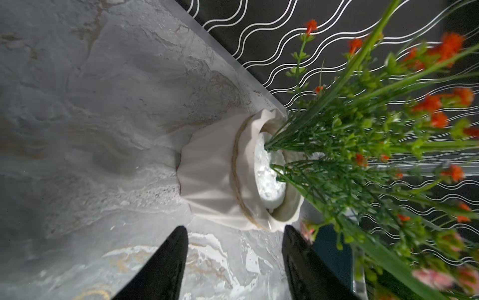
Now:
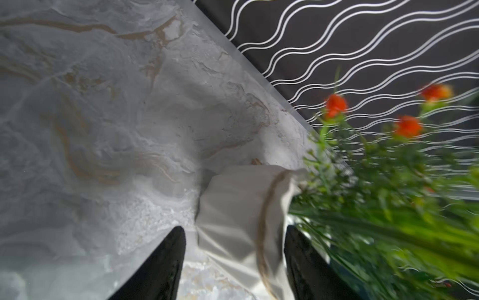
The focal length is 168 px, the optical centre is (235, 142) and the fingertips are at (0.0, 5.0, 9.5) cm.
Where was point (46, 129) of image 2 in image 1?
out of view
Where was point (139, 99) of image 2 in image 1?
[72, 64]
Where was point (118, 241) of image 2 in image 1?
[45, 224]
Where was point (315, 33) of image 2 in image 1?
[279, 5]
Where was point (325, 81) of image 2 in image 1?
[297, 60]
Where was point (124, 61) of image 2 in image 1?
[49, 19]
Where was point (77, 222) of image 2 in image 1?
out of view
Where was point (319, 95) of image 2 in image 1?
[292, 77]
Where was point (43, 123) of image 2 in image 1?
out of view
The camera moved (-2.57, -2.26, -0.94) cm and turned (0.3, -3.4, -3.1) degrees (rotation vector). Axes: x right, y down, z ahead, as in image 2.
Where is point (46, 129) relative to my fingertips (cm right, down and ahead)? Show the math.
In image 1: out of view, so can't triangulate
Depth ~ 9.0 cm
Right of the camera ~ -10.3 cm
Down from the camera ~ -0.6 cm
Offset = (right, down, depth) - fingertips = (-10.3, -0.6, 9.0) - (0.0, 5.0, 9.5) = (-10.3, -5.6, -0.5) cm
Between the fingers? no
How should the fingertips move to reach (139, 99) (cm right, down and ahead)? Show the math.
In image 1: (72, 64)
Lens distortion: small
Without the rotation = (72, 64) rotated by (-0.3, 3.4, 3.1) degrees = (95, 61)
Parallax in x = 95 - 139 = -44 px
Pixels from centre = 95 - 235 = -140 px
Depth = (focal length * move right - pixels from centre * move ahead) / parallax = (168 * (-2.57) - (-140) * (-0.94)) / (-44) = (-431.76 - 131.6) / (-44) = -563.36 / (-44) = 12.8 cm
Right of the camera ~ -7.3 cm
Down from the camera ~ -3.1 cm
Offset = (right, down, depth) - fingertips = (-7.3, -3.1, 12.8) - (0.0, 5.0, 9.5) = (-7.3, -8.1, 3.3) cm
Between the fingers? no
